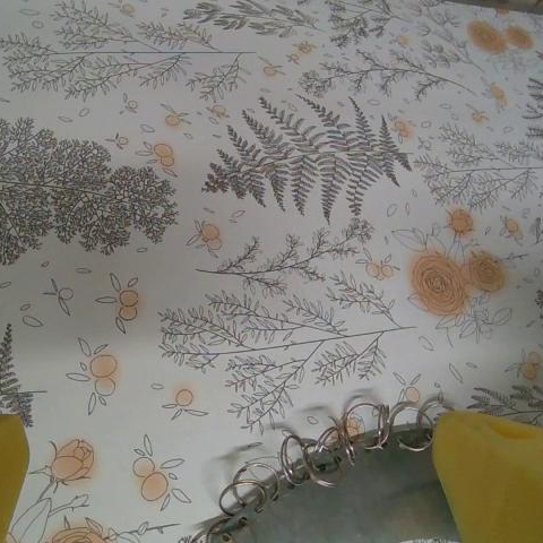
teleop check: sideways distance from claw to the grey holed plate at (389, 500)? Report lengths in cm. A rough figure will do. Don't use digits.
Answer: Right eight centimetres.
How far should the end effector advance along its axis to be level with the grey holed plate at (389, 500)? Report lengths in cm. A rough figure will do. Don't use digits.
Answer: Eight centimetres.
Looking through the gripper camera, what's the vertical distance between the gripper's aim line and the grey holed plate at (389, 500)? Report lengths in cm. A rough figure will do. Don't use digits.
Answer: Down thirteen centimetres.
